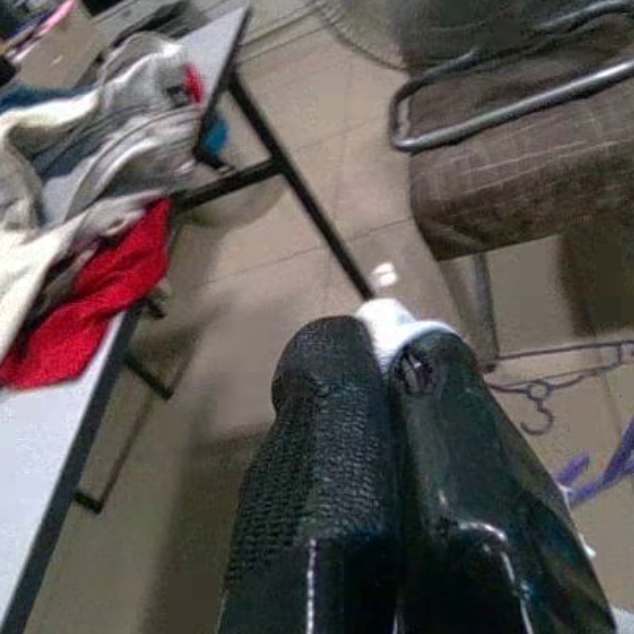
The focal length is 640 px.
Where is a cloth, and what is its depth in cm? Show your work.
Location: (54, 352)
Opposite edges: (19, 389), (167, 225)
Apparent size = √((167 − 19)² + (389 − 225)²) = 221 px
Physical size ≈ 17.4 cm
Distance = focal length × physical size ÷ apparent size = 640 × 17.4 ÷ 221 = 50.4 cm
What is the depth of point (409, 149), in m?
0.985
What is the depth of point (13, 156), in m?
0.536
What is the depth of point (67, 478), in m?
0.388
